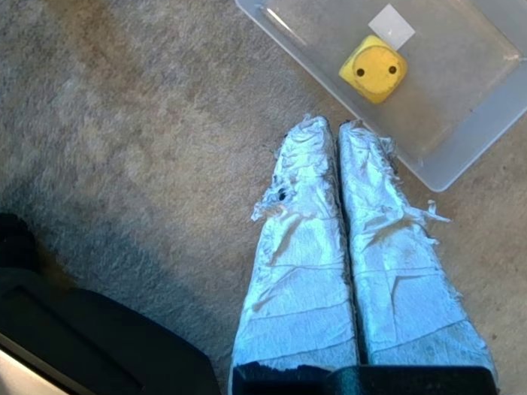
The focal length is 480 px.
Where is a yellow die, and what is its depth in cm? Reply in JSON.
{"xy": [375, 67], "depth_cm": 45.4}
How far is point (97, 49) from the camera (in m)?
0.507
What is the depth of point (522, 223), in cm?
53.7
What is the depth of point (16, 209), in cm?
54.1
